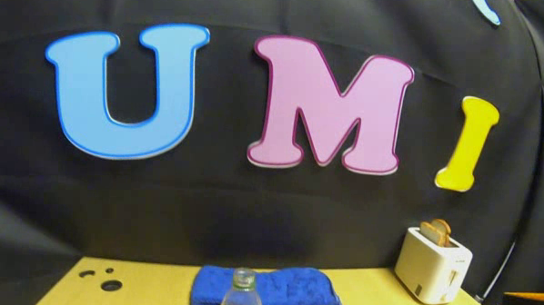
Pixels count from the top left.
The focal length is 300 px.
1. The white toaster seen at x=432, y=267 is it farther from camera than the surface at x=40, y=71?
yes
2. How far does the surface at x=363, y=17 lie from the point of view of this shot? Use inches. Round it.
Roughly 23 in.
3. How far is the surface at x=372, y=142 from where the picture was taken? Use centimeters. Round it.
Roughly 66 cm from the viewpoint.
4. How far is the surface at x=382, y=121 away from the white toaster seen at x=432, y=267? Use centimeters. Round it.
I'd say 41 cm.
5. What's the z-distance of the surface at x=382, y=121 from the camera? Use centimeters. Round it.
Approximately 65 cm.
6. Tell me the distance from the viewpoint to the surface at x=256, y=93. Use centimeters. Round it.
Around 59 cm.
